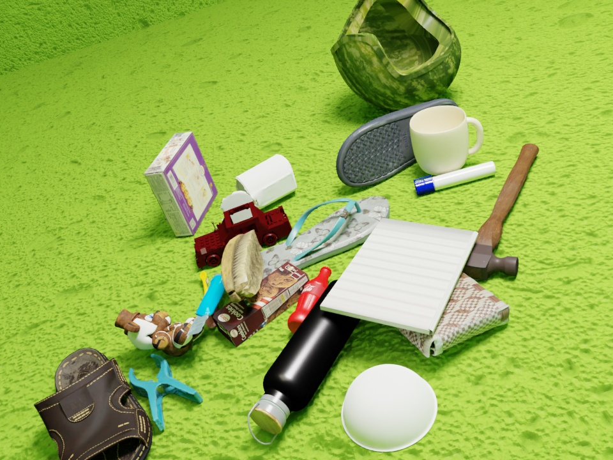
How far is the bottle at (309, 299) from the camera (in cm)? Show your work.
Opposite edges: (329, 267), (287, 326)
Real size ≈ 10.1 cm
Size in pixels = √((329 − 287)² + (326 − 267)²) = 72 px
Focal length ≈ 590 px
Distance from the camera = focal length × real size / size in pixels = 590 × 10.1 / 72 = 82.8 cm
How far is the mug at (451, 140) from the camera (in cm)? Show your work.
Opposite edges: (410, 139), (483, 139)
Real size ≈ 12.5 cm
Size in pixels = 483 − 410 = 73 px
Distance from the camera = focal length × real size / size in pixels = 590 × 12.5 / 73 = 101.0 cm
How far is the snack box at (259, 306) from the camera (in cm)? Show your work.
Opposite edges: (221, 333), (304, 271)
Real size ≈ 15.0 cm
Size in pixels = √((304 − 221)² + (333 − 271)²) = 104 px
Distance from the camera = focal length × real size / size in pixels = 590 × 15.0 / 104 = 85.1 cm
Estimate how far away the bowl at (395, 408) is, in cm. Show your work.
Opposite edges: (341, 408), (437, 408)
Real size ≈ 10.8 cm
Size in pixels = 437 − 341 = 96 px
Distance from the camera = focal length × real size / size in pixels = 590 × 10.8 / 96 = 66.4 cm
